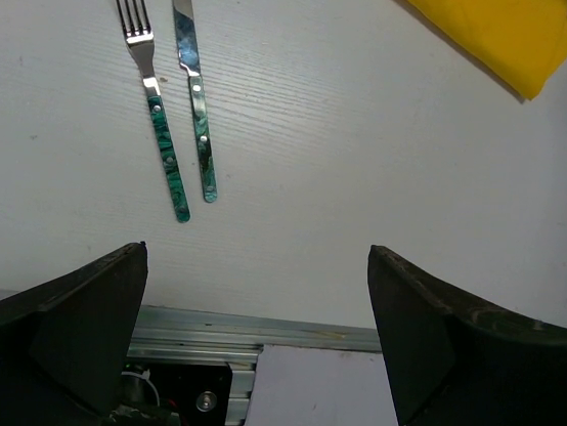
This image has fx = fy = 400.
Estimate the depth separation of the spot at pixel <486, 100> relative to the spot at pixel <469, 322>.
15.0 inches
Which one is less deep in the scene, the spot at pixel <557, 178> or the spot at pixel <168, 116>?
the spot at pixel <168, 116>
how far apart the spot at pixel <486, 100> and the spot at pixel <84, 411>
19.2 inches
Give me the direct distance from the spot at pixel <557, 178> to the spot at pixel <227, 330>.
17.0 inches
